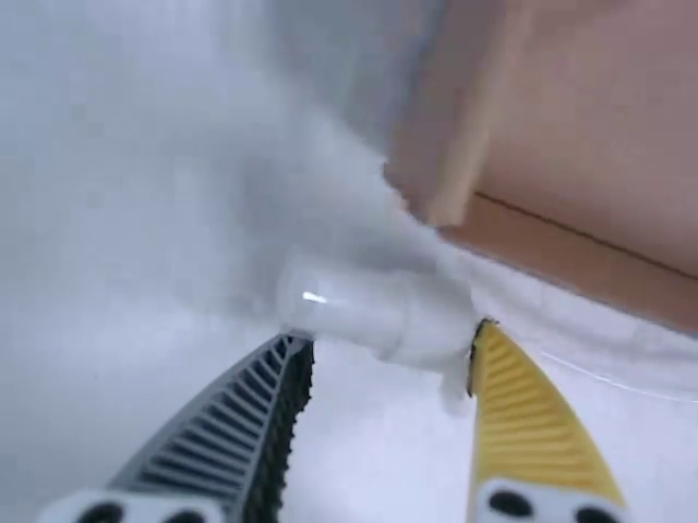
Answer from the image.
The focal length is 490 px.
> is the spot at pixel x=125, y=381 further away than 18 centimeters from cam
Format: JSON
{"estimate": false}
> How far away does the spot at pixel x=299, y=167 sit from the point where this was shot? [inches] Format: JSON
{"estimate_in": 4.7}
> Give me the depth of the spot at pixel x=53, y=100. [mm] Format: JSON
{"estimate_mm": 114}
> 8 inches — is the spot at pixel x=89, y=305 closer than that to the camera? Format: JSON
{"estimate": true}
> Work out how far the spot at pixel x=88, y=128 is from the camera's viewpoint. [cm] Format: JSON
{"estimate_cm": 11.6}
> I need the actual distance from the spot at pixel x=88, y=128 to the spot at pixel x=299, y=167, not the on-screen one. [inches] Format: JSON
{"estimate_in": 1.9}
